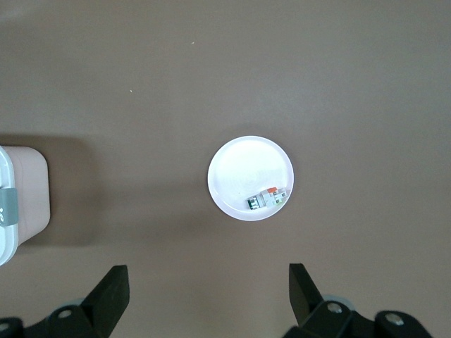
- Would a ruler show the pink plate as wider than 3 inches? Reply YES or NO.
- YES.
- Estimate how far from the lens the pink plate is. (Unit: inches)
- About 23.5 inches.
